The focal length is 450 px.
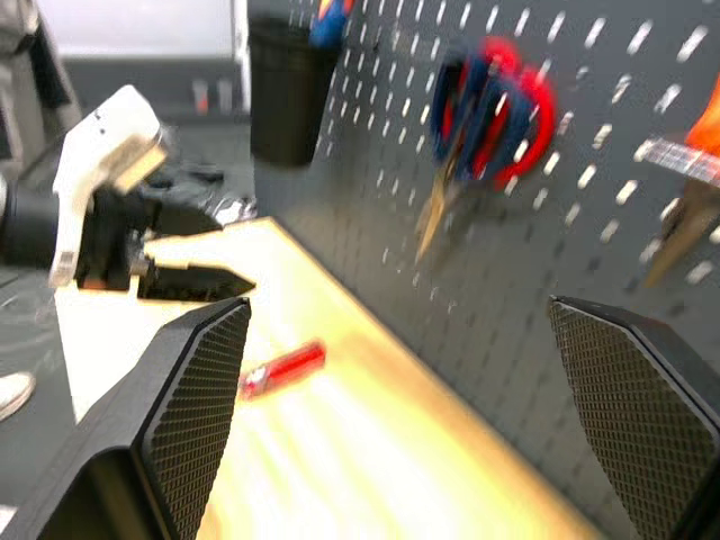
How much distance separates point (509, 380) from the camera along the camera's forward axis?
1.116 ft

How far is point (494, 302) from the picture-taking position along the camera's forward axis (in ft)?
1.09

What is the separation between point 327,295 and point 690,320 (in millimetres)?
363

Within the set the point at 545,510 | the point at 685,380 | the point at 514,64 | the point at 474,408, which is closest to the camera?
the point at 685,380

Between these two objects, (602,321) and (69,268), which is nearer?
(602,321)

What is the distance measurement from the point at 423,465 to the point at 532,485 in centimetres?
8.4

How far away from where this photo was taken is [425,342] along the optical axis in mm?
422

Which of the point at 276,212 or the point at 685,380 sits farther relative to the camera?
the point at 276,212

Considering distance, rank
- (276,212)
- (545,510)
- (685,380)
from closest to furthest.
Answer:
(685,380) < (545,510) < (276,212)

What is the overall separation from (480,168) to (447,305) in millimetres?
131

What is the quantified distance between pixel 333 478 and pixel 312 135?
12.76 inches

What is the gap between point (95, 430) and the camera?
0.195ft

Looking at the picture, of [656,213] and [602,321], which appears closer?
[602,321]

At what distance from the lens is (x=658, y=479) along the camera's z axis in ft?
0.23

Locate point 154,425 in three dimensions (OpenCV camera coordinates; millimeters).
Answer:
(-28, 22, 61)

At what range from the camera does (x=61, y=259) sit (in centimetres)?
24.7

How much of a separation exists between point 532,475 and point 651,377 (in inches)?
12.67

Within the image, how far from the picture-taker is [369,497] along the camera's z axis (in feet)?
1.05

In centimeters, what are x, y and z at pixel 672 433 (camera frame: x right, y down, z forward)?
(4.7, 2.4, 6.5)

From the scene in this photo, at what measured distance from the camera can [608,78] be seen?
0.22 metres

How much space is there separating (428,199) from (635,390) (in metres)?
0.30

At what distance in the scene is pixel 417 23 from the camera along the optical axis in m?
0.32

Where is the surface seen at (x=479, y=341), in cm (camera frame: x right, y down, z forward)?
(10.0, 5.8, 35.7)
